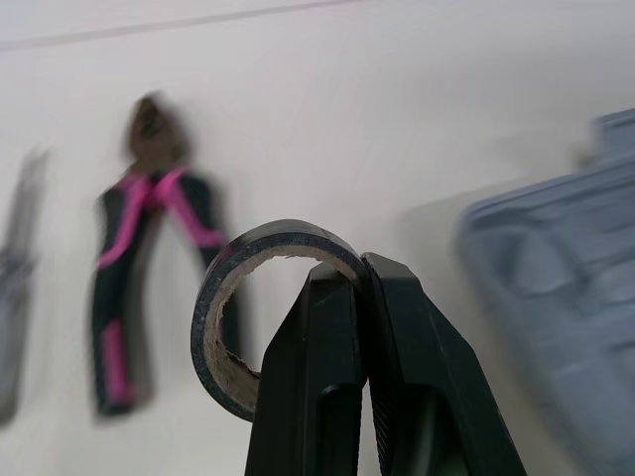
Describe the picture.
A black gripper holds a roll of dark tape above a white surface, with black-and-pink pliers and a slender grey tool blurred on the left and a blue-grey plastic tray on the right.
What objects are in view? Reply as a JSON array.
["roll of dark tape", "pliers with black and pink handles", "blue-grey molded plastic tray", "blurry grey slender tool", "black gripper fingers"]
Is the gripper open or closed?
The gripper is closed on the edge of a dark roll of tape.
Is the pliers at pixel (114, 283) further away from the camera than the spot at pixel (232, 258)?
yes
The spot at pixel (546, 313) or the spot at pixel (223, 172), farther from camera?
The spot at pixel (223, 172) is deeper.
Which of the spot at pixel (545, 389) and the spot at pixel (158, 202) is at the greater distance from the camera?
The spot at pixel (158, 202) sits farther back.
